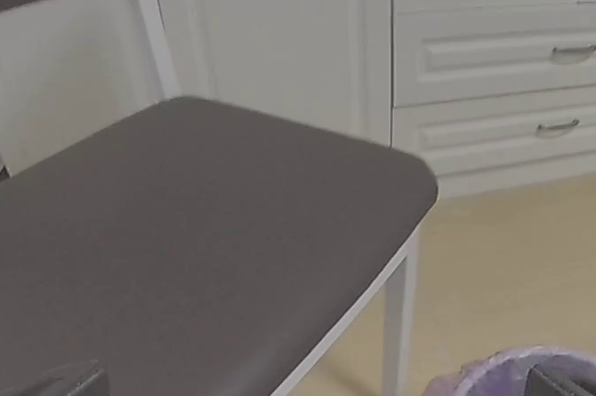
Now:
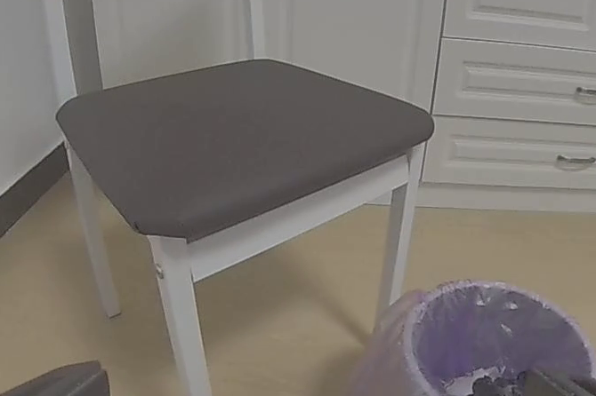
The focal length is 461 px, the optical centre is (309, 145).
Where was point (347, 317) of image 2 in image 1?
[347, 376]
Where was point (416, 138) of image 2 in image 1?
[421, 211]
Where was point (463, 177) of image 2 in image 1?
[437, 167]
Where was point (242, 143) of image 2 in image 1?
[171, 299]
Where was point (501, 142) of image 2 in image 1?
[474, 122]
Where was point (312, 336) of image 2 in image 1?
out of view
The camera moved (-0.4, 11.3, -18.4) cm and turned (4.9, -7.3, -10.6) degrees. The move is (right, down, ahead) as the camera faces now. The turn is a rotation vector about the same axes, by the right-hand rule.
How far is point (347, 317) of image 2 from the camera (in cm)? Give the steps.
Same point in image 1: (347, 376)
Lens distortion: too large to triangulate
Depth by eye ≈ 83.0 cm
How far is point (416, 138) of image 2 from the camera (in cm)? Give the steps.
Same point in image 1: (421, 211)
Lens distortion: small
Corrected for the turn = (421, 211) rotated by (-4.9, 7.3, 10.6) degrees = (469, 281)
Shift in y = 281 − 138 = 143 px
Pixels from centre = 281 − 145 = 136 px
Depth = (focal length × move down − pixels from centre × move ahead) / shift = (461 × 11.3 − 136 × (-18.4)) / 143 = (5209.3 − (-2502.4)) / 143 = 7711.7 / 143 = 53.9 cm
